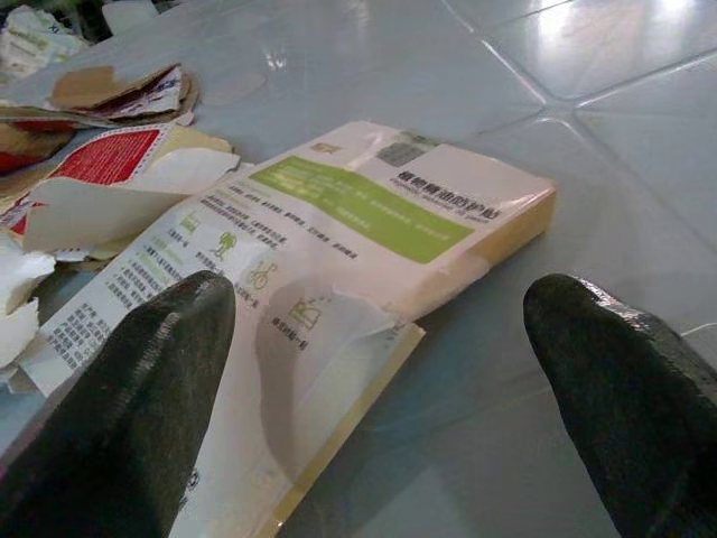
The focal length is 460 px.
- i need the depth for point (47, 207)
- ~15.6 cm
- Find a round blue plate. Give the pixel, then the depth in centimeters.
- no round blue plate in view
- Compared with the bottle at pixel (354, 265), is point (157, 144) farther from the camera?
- no bottle visible
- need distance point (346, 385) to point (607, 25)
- ~22.8 cm
